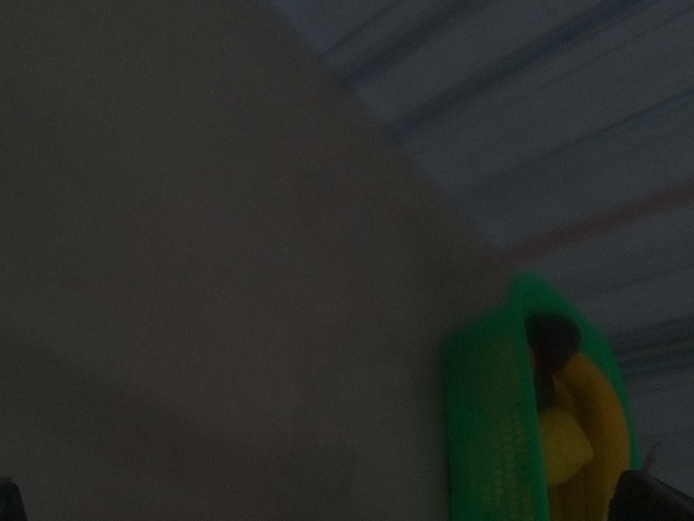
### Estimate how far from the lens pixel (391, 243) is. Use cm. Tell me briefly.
The camera sees pixel (391, 243) at a depth of 58.1 cm.

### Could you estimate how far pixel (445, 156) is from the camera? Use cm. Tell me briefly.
In camera coordinates, pixel (445, 156) has a depth of 71.5 cm.

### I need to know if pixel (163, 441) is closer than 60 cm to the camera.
yes

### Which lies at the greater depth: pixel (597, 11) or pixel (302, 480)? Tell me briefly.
Out of pixel (597, 11) and pixel (302, 480), the one further from the camera is pixel (597, 11).

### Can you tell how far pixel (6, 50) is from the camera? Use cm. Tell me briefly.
The depth of pixel (6, 50) is 32.3 cm.

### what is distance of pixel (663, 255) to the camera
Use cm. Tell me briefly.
The camera is separated from pixel (663, 255) by 81.4 cm.

